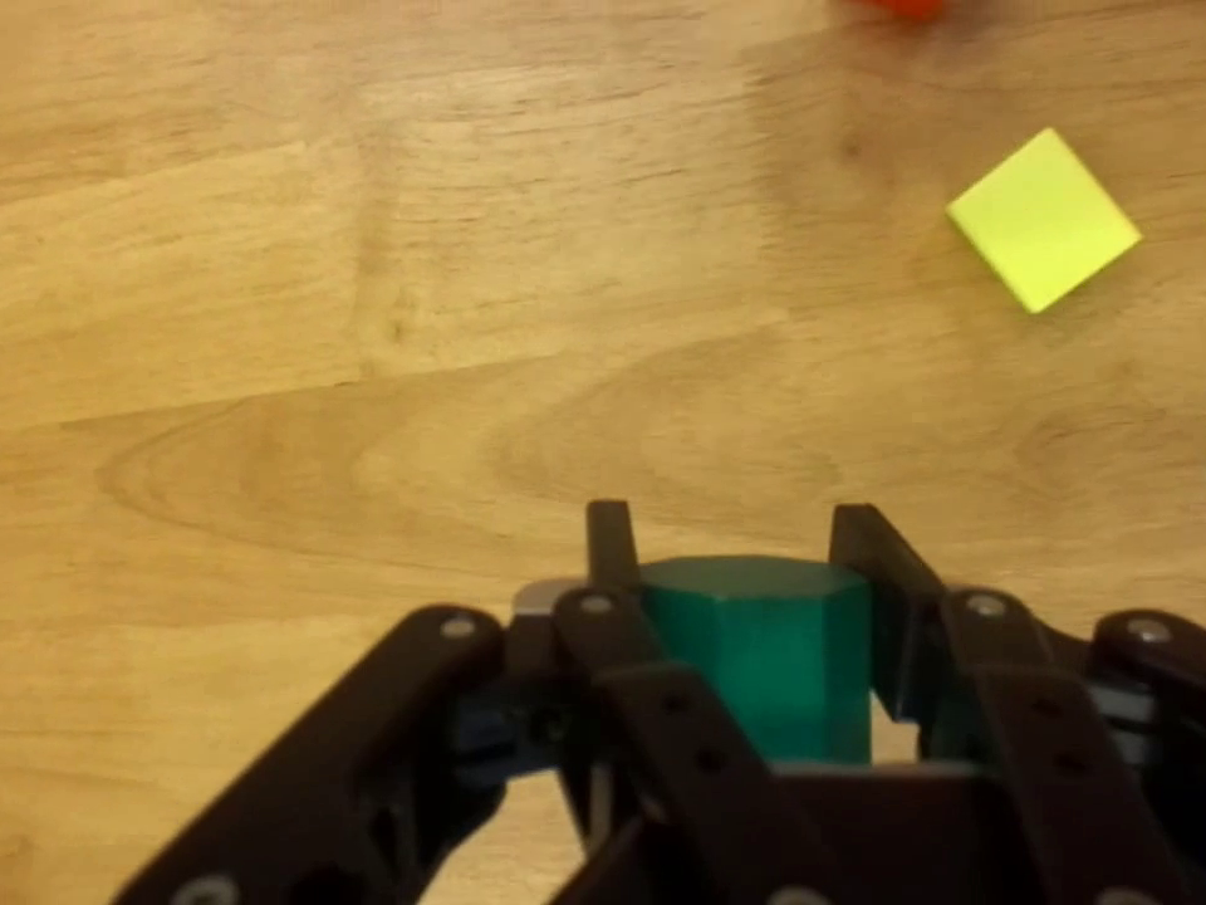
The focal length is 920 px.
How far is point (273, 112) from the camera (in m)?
0.289
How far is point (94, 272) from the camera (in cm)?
31.2
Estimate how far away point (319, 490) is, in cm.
30.2
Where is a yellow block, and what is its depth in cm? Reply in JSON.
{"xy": [1038, 215], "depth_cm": 21.7}
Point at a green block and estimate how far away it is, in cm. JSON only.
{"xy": [758, 617], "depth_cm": 13.9}
